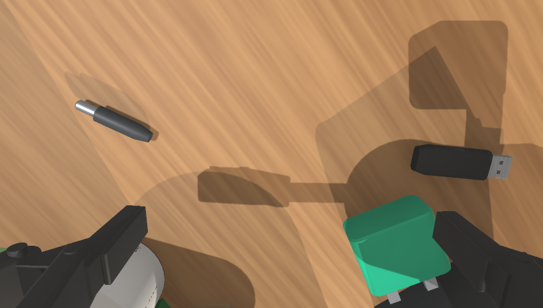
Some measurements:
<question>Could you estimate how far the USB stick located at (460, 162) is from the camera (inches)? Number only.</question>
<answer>6.8</answer>
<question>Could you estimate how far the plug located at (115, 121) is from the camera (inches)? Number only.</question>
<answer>6.6</answer>
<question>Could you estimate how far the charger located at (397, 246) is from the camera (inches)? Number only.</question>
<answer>6.6</answer>
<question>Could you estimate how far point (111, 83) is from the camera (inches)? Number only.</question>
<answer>6.7</answer>
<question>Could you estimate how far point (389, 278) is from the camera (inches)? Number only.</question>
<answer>6.8</answer>
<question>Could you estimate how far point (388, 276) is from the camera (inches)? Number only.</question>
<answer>6.8</answer>
